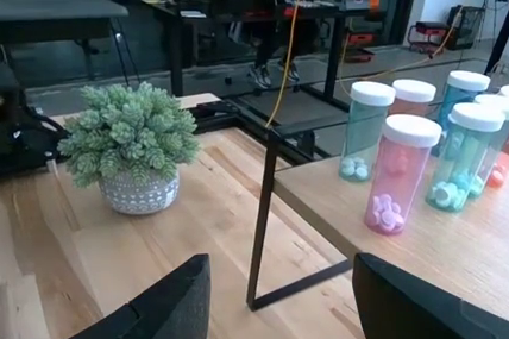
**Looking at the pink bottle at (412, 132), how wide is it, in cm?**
Approximately 2.3 cm

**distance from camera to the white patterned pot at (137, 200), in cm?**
Approximately 43.3 cm

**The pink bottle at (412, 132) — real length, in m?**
Approximately 0.065 m

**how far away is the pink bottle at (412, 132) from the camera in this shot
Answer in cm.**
Approximately 17.8 cm

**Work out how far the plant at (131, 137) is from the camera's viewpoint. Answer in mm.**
Approximately 387 mm

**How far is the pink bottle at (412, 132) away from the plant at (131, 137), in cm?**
Approximately 28.7 cm

